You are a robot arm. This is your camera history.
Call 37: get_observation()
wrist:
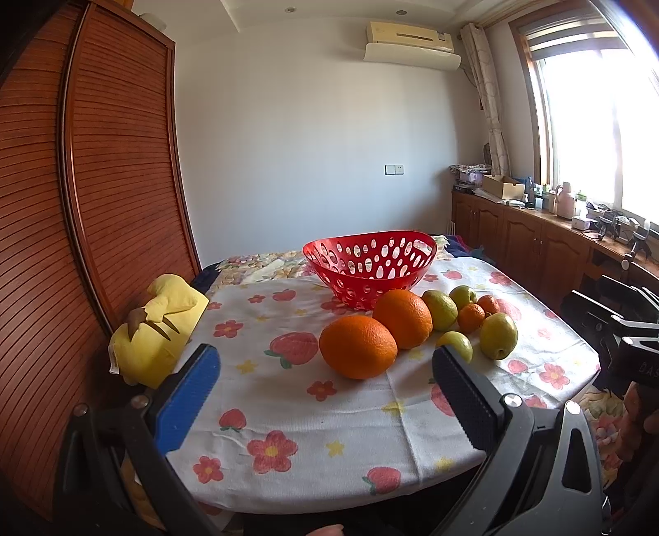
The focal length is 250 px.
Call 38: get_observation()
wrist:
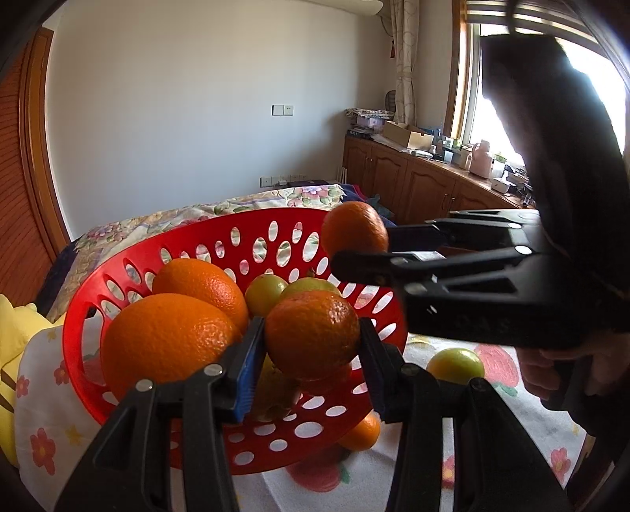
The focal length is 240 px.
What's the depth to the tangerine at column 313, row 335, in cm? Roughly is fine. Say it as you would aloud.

ten centimetres

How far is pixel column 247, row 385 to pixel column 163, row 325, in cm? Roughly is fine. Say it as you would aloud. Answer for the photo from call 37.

forty-one centimetres

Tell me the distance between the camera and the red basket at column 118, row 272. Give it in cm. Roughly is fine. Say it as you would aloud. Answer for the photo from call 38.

sixteen centimetres

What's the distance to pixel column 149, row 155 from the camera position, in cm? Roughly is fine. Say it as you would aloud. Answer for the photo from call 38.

one hundred thirty-five centimetres

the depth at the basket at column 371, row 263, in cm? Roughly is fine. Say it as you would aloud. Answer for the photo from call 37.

fifty-six centimetres

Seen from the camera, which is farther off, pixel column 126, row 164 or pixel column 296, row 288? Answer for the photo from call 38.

pixel column 126, row 164

